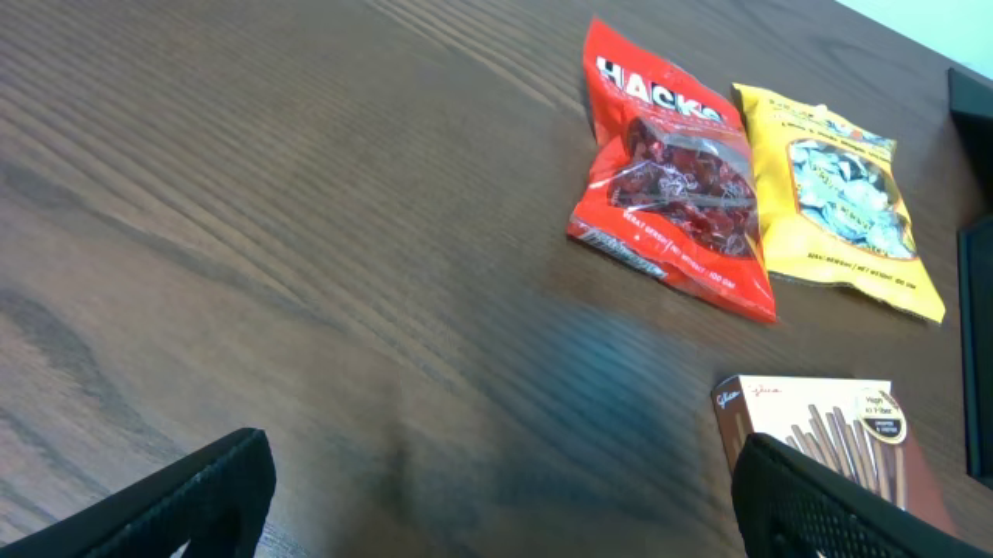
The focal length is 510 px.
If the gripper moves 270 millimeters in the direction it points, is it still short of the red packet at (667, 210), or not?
No
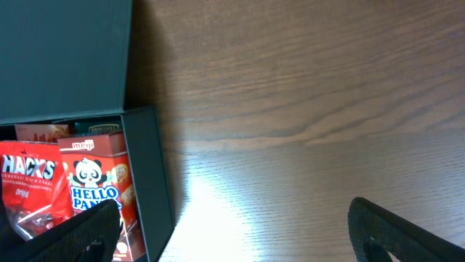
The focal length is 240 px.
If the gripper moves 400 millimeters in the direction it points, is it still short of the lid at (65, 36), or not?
No
